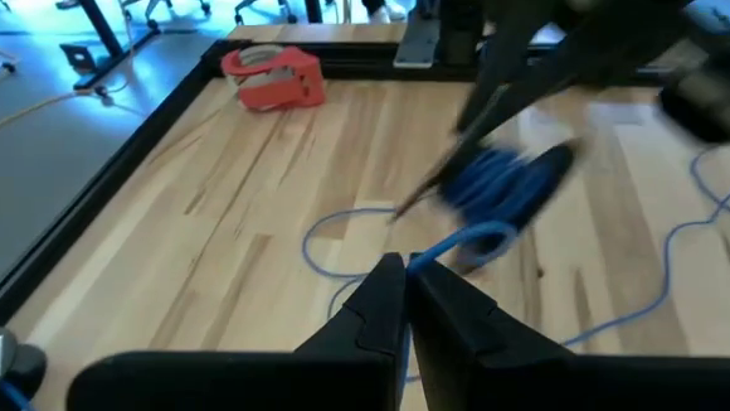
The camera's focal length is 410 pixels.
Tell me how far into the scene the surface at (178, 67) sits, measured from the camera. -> 250.2 cm
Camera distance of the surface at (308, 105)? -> 52.7 cm
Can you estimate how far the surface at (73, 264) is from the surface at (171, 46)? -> 279.1 cm
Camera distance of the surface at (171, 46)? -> 271.9 cm
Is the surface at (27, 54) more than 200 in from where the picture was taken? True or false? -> false
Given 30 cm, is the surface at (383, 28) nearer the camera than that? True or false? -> false
